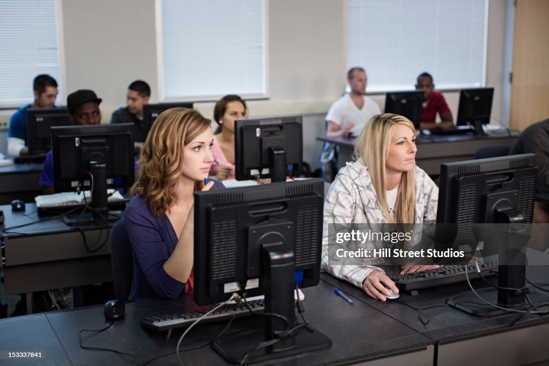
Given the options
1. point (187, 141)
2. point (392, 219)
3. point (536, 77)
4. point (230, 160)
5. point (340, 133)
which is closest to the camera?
point (187, 141)

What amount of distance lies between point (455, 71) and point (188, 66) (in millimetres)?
3383

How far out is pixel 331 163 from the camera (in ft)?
19.7

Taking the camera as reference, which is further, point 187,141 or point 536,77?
point 536,77

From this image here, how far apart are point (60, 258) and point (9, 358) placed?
4.31ft

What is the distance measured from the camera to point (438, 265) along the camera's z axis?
2131 millimetres

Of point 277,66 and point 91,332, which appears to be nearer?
point 91,332

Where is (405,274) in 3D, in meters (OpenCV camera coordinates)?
(0.44, 0.30, 2.03)

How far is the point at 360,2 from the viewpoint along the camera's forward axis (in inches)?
272

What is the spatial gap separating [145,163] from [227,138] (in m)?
2.18

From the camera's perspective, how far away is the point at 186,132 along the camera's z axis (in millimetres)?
2029

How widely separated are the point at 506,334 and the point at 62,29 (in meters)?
5.09

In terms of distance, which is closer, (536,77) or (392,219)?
(392,219)

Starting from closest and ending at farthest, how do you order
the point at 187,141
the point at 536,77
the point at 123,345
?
the point at 123,345 < the point at 187,141 < the point at 536,77

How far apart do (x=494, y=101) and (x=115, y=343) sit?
7.11m

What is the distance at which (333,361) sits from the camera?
59.4 inches

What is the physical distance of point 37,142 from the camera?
4.42 m

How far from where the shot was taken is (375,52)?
712 centimetres

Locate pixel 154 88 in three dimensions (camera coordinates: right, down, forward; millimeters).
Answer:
(-1198, -946, 6086)

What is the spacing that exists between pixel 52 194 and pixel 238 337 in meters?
2.20

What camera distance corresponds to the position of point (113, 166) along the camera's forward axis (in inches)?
120

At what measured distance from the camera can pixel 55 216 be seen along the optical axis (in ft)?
10.1

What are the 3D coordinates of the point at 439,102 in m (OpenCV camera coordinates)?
(1.80, -0.88, 6.66)
